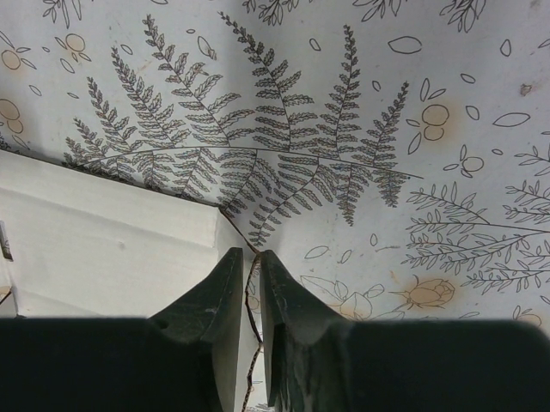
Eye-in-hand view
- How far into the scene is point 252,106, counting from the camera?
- approximately 14.4 cm
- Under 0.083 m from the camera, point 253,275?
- no
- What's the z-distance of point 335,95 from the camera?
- approximately 13.8 cm
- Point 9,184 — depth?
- approximately 18.1 cm
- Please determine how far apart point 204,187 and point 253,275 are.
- approximately 5.2 cm
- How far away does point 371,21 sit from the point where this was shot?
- approximately 12.4 cm
